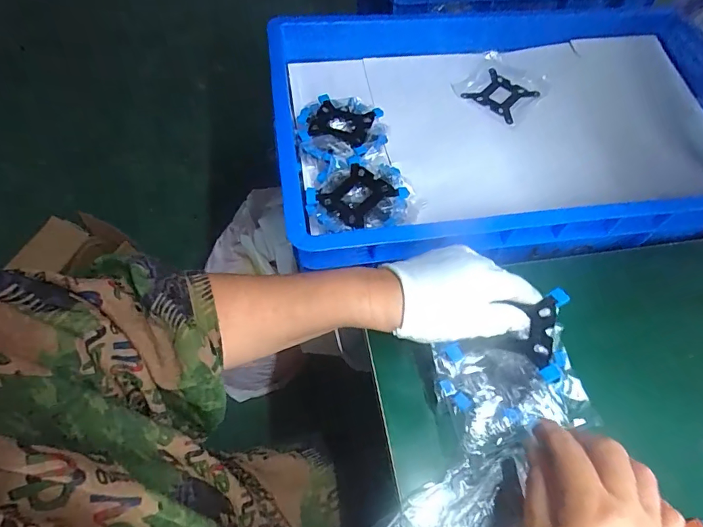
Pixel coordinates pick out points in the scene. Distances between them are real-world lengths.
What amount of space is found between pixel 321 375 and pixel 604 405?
0.832 meters

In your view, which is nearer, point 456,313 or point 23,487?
point 23,487

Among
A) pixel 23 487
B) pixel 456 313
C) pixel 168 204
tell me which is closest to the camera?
pixel 23 487

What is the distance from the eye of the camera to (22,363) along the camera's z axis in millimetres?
231

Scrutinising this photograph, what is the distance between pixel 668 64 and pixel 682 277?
1.398ft

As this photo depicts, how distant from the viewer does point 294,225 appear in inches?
16.91

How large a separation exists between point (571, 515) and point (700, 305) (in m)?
0.338

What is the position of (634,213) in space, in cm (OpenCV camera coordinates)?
(30.2, -5.3, 46.3)

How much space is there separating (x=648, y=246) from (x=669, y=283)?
57mm

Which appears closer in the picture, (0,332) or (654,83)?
(0,332)

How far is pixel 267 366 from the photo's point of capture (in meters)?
1.078

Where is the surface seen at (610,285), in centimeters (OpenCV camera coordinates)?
(27.8, 2.4, 46.8)

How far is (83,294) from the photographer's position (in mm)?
315

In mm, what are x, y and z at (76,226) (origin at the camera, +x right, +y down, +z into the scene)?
(-715, -97, 1132)

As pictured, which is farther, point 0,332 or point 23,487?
point 0,332

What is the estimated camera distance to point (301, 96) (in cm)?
68.1

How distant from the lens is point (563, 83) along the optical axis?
657 mm

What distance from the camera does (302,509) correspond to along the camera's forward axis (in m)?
0.516

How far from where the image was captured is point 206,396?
0.351m

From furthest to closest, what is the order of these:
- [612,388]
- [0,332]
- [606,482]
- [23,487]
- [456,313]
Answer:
1. [612,388]
2. [456,313]
3. [606,482]
4. [0,332]
5. [23,487]

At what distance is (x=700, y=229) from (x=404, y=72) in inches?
17.74

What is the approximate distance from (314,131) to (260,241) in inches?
13.51

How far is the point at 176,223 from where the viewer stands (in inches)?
86.77
